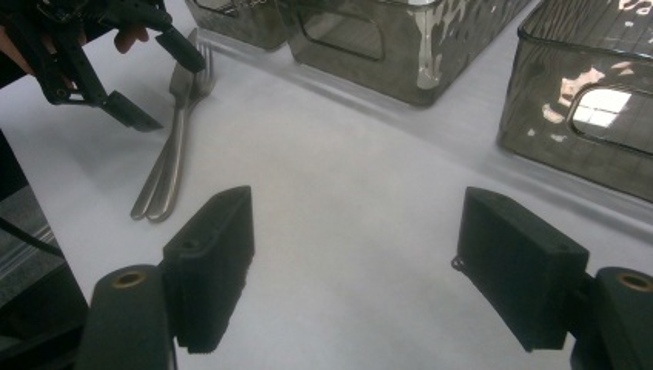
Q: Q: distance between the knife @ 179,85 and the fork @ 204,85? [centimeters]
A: Straight line: 2.4 centimeters.
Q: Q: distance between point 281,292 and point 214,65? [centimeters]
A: Straight line: 26.5 centimeters.
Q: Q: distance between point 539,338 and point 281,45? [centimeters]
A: Straight line: 34.2 centimeters.
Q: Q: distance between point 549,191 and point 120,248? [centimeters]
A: Straight line: 27.5 centimeters.
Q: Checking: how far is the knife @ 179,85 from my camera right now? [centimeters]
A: 31.0 centimeters or so.
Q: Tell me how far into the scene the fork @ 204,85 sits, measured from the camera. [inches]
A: It's roughly 12.8 inches from the lens.
